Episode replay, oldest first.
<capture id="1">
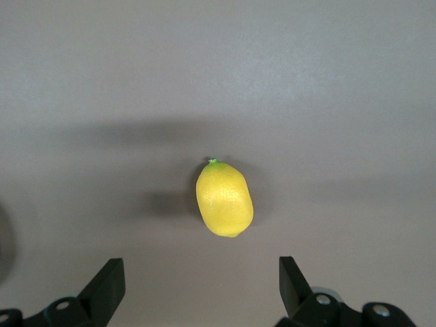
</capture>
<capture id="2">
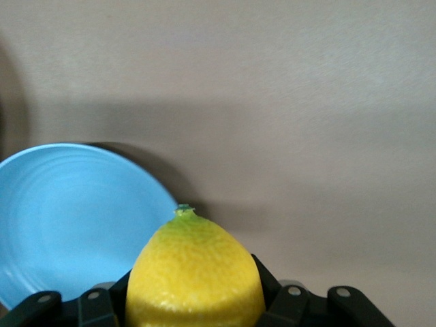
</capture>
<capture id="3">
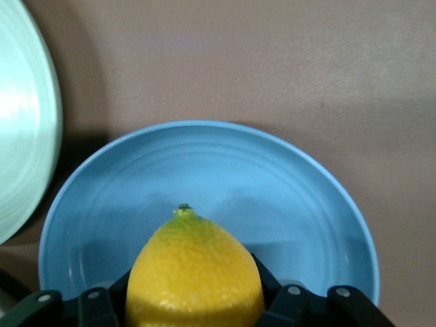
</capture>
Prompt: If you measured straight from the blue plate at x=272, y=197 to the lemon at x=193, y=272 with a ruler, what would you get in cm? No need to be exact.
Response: around 8 cm

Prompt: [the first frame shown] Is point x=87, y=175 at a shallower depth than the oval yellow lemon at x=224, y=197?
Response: no

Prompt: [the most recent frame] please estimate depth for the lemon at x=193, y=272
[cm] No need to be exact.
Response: around 10 cm

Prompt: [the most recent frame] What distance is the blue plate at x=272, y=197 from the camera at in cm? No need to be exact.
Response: around 16 cm

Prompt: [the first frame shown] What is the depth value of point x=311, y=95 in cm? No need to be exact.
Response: around 30 cm

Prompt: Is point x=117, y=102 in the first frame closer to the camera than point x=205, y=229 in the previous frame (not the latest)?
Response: no

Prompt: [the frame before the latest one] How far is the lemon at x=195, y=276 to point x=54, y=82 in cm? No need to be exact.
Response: around 21 cm

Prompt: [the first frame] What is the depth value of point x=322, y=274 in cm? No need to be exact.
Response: around 36 cm

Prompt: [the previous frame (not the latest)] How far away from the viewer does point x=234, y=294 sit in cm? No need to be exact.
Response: around 9 cm

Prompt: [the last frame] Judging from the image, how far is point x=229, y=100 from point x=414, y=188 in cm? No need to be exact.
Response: around 12 cm

